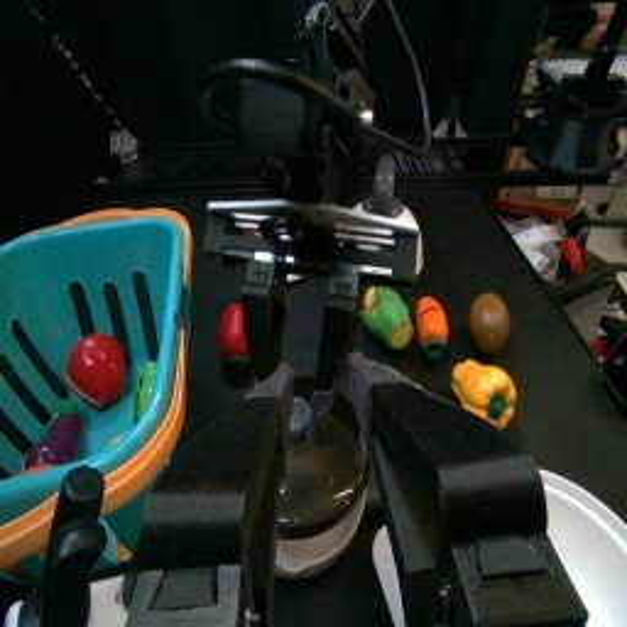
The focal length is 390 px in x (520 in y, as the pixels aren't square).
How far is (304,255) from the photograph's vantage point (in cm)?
23.8

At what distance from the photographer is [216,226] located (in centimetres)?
24.3
